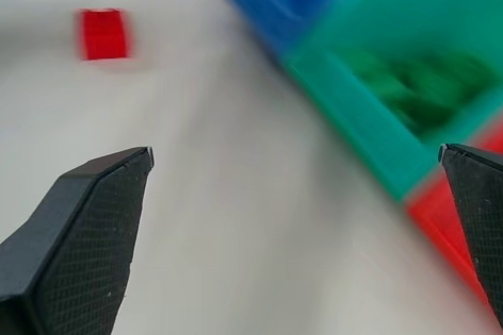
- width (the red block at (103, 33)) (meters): 0.030
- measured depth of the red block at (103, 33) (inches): 10.8
